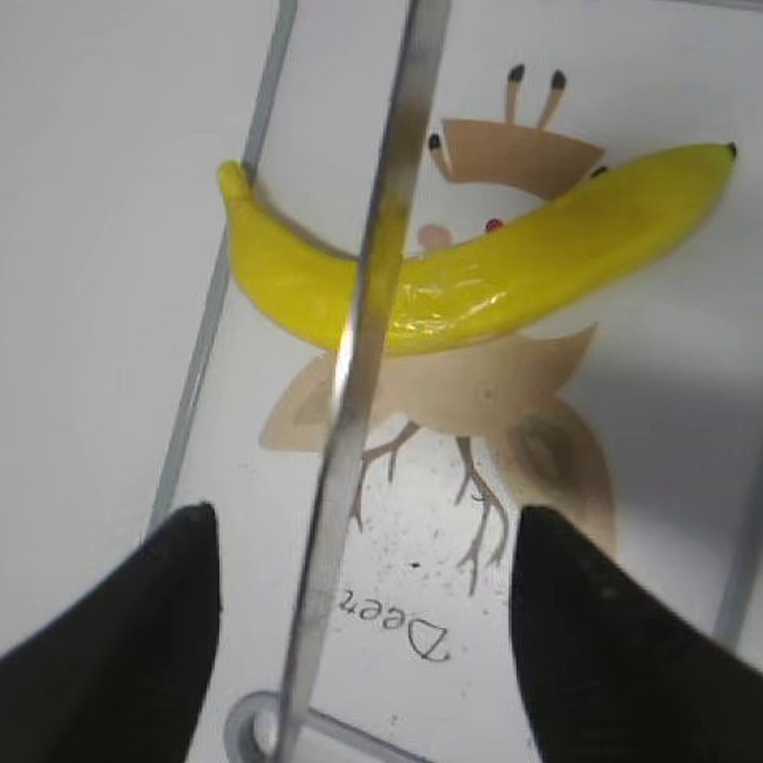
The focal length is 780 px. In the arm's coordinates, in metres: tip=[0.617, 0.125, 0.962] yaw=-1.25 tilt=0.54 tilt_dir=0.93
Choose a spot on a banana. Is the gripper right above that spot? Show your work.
Banana: at (469, 293)
Going straight down, the gripper lands at: (511, 479)
Offset right in the picture: about -0.009 m
Offset up in the picture: about 0.065 m
Picture right, in the arm's axes = (cos(yaw), sin(yaw)) = (cos(-1.25), sin(-1.25)) = (0.315, -0.949)
Picture up, in the arm's axes = (-sin(yaw), cos(yaw)) = (0.949, 0.315)
Move = offset right * picture right + offset up * picture up = -0.009 * (0.315, -0.949) + 0.065 * (0.949, 0.315) = (0.059, 0.029) m
Target = tip + move = (0.617, 0.125) + (0.059, 0.029) = (0.676, 0.154) m
Distance to move = sqrt(0.059^2 + 0.029^2) = 0.066 m
Lined up (within 0.02 m)? 0.066 >= 0.02, so no
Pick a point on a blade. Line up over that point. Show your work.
Blade: at (420, 54)
Going straight down, the gripper lands at: (511, 479)
Offset right in the picture: about -0.033 m
Offset up in the picture: about 0.163 m
Picture right, in the arm's axes = (cos(yaw), sin(yaw)) = (cos(-1.25), sin(-1.25)) = (0.315, -0.949)
Picture up, in the arm's axes = (-sin(yaw), cos(yaw)) = (0.949, 0.315)
Move = offset right * picture right + offset up * picture up = -0.033 * (0.315, -0.949) + 0.163 * (0.949, 0.315) = (0.144, 0.083) m
Target = tip + move = (0.617, 0.125) + (0.144, 0.083) = (0.761, 0.208) m
Distance to move = sqrt(0.144^2 + 0.083^2) = 0.166 m
Already lined up (within 0.02 m)? 0.166 >= 0.02, so no
